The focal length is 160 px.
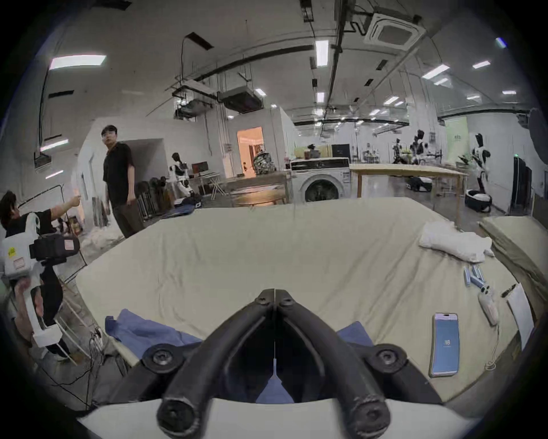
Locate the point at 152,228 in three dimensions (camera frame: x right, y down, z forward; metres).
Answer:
(-0.912, 0.064, 0.996)

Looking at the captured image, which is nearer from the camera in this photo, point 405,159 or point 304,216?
point 304,216

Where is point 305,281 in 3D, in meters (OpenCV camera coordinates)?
(0.086, 0.169, 0.421)

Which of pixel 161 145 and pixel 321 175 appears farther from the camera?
pixel 161 145

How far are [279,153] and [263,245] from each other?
6196 millimetres

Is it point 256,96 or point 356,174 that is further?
point 256,96

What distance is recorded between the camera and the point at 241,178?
1827mm

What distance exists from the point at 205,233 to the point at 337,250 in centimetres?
66.0

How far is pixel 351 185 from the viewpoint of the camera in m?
1.499

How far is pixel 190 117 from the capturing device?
16.926 feet

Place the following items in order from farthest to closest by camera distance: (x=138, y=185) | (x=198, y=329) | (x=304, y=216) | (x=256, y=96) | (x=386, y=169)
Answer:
1. (x=256, y=96)
2. (x=138, y=185)
3. (x=386, y=169)
4. (x=304, y=216)
5. (x=198, y=329)

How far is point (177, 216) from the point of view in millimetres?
1185

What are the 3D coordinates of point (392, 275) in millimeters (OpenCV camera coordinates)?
(328, 155, 355)

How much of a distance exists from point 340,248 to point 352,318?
11.12 inches

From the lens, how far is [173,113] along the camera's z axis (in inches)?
179.08

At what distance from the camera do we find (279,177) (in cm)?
171.8

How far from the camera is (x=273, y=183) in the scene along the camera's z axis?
1.796 meters

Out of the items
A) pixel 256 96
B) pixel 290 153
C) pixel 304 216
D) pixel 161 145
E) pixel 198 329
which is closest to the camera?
pixel 198 329

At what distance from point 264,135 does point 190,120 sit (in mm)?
3215

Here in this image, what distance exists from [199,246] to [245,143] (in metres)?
6.843

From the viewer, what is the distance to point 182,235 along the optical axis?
819 mm

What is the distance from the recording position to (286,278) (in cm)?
44.5

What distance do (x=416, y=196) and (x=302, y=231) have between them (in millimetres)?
3858
